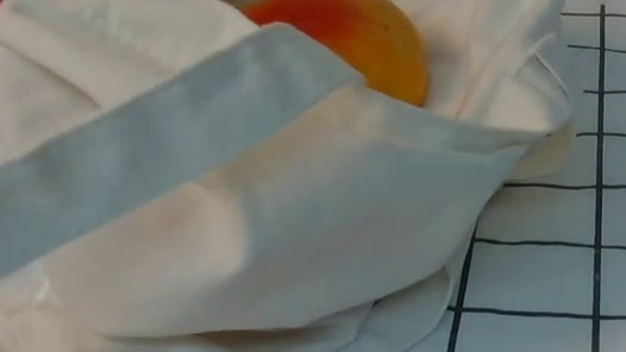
whether the surface at (502,90) is farther from the viewer than the surface at (307,58)
True or false?

True

whether the surface at (494,246) is farther from the viewer than the surface at (129,253)
True or false?

True

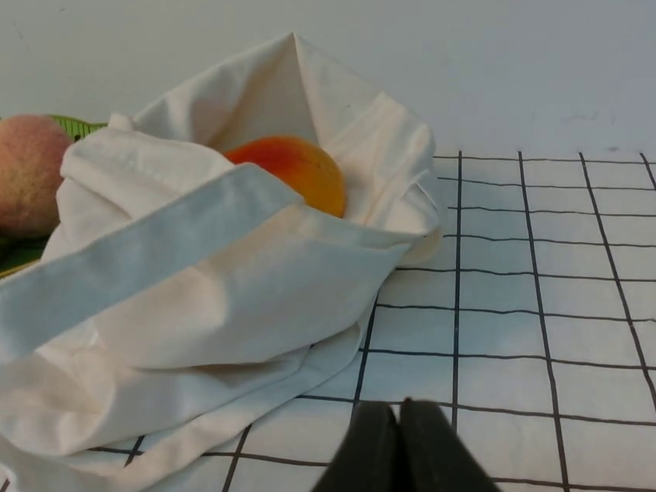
whether the surface at (587,81) is farther from the viewer than the surface at (426,384)
True or false?

True

whether the surface at (54,135) is farther from the viewer than the surface at (341,476)
True or false?

True

